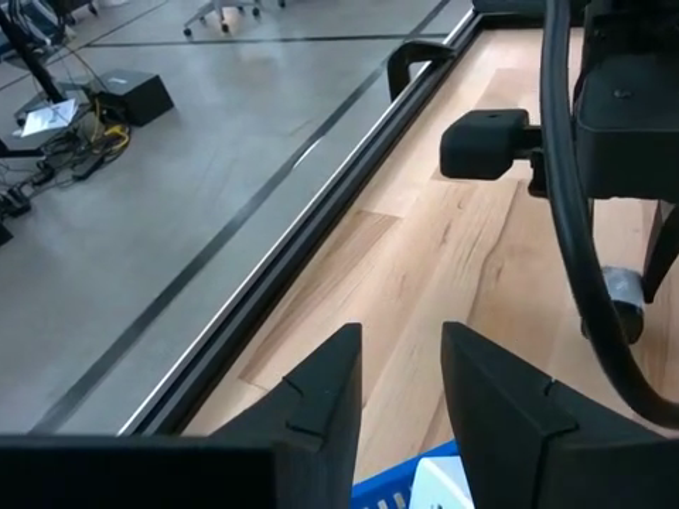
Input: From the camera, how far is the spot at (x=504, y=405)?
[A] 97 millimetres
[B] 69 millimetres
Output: B
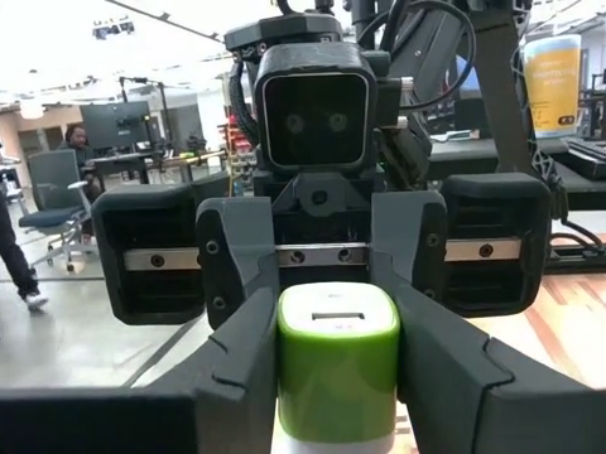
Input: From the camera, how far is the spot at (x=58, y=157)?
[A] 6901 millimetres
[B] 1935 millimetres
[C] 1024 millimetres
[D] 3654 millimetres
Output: D
